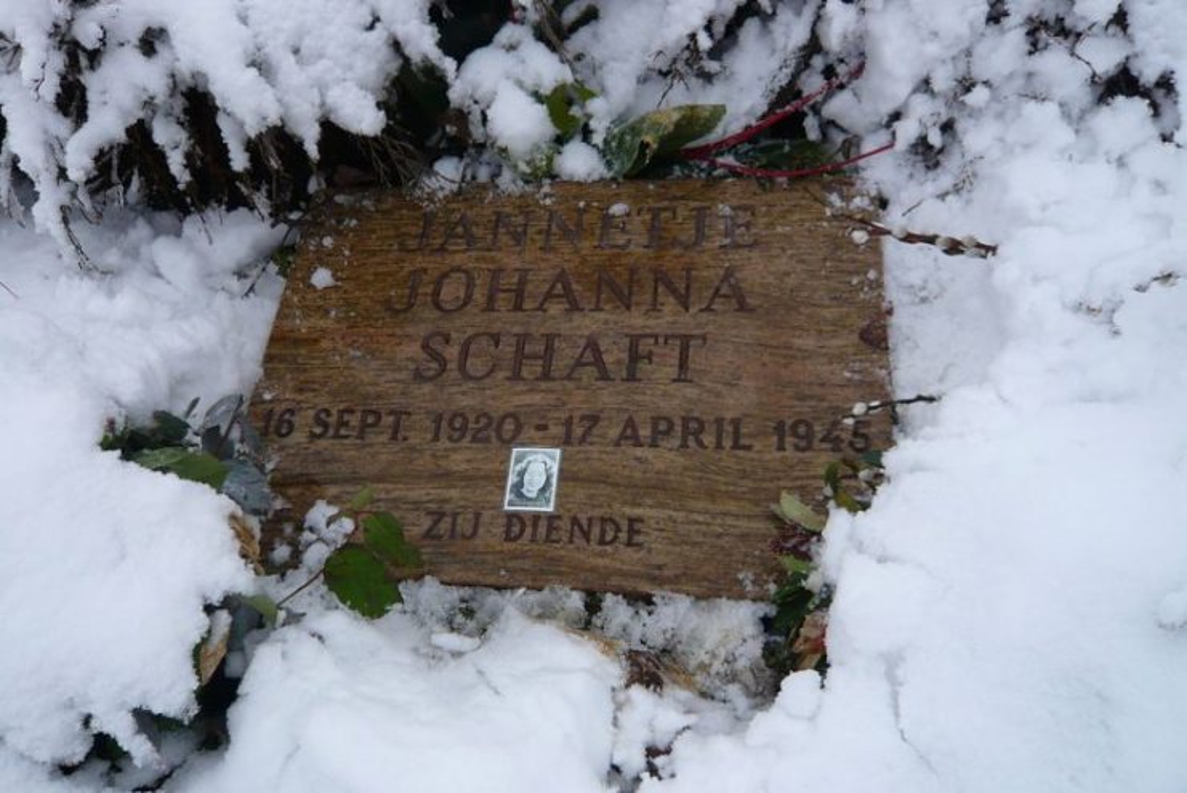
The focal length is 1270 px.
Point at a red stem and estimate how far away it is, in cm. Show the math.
Pixel: (795, 172)
Edge pixels: (705, 161), (893, 148)
Size in pixels = √((893 - 705)² + (161 - 148)²) = 188 px
Physical size ≈ 15.2 cm
Depth = focal length · physical size / size in pixels = 1270 · 15.2 / 188 = 102.7 cm
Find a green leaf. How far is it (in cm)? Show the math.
Pixel: (657, 135)
Edge pixels: (604, 157), (724, 106)
Size in pixels = √((724 - 604)² + (157 - 106)²) = 130 px
Physical size ≈ 10.5 cm
Depth = focal length · physical size / size in pixels = 1270 · 10.5 / 130 = 102.6 cm
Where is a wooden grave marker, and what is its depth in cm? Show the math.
Pixel: (580, 369)
Edge pixels: (258, 388), (883, 364)
Size in pixels = √((883 - 258)² + (388 - 364)²) = 625 px
Physical size ≈ 47.7 cm
Depth = focal length · physical size / size in pixels = 1270 · 47.7 / 625 = 96.9 cm
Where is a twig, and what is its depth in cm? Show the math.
Pixel: (929, 239)
Edge pixels: (838, 217), (995, 253)
Size in pixels = √((995 - 838)² + (253 - 217)²) = 161 px
Physical size ≈ 11.8 cm
Depth = focal length · physical size / size in pixels = 1270 · 11.8 / 161 = 93.1 cm
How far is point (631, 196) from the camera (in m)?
1.037
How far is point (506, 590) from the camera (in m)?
0.917
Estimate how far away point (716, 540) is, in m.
0.892
